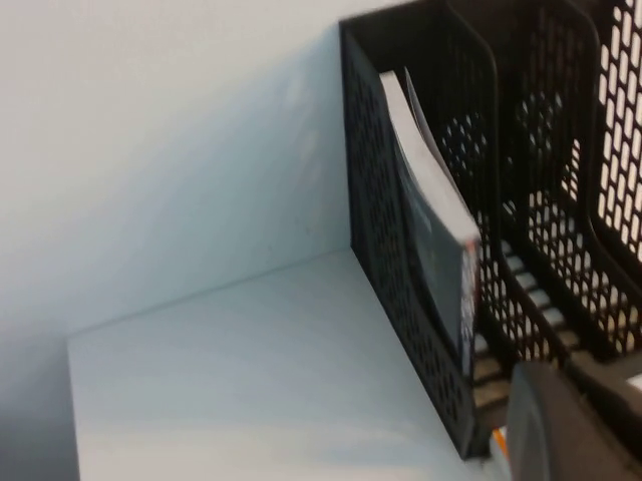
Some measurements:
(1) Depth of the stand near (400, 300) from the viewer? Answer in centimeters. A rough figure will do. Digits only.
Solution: 57
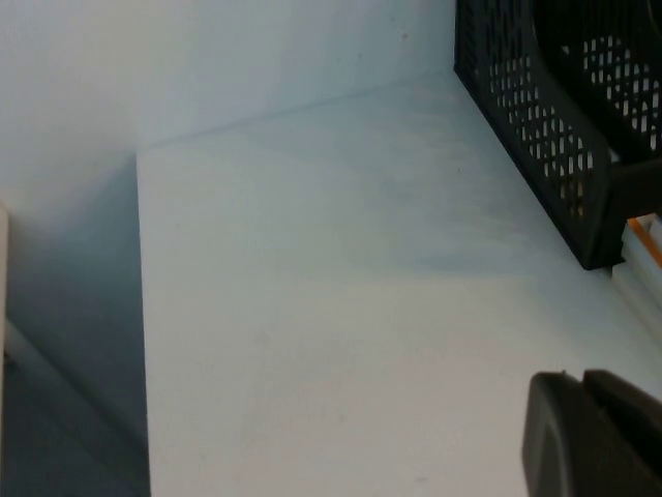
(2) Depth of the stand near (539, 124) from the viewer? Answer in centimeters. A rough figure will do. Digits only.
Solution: 48
